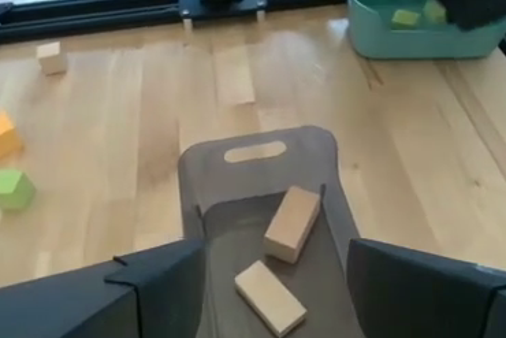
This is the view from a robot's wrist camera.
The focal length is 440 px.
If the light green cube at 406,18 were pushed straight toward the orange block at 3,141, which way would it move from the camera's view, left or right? left
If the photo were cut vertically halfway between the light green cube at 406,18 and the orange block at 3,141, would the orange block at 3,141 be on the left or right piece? left
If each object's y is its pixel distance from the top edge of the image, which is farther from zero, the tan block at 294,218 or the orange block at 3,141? the tan block
